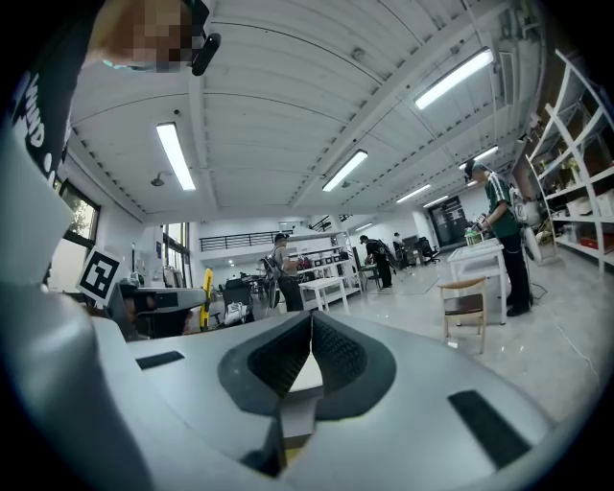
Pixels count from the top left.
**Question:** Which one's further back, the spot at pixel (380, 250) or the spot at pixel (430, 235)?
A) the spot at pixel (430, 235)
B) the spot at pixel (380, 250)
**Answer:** A)

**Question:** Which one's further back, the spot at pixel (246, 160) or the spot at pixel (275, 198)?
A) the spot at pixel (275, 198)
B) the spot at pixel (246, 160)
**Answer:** A)

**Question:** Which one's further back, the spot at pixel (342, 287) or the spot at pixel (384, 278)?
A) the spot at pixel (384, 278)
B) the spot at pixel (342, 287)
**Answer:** A)

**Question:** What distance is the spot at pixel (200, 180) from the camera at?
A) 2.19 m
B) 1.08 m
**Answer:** A)

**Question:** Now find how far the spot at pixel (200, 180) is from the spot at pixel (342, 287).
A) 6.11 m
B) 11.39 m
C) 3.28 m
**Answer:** C)

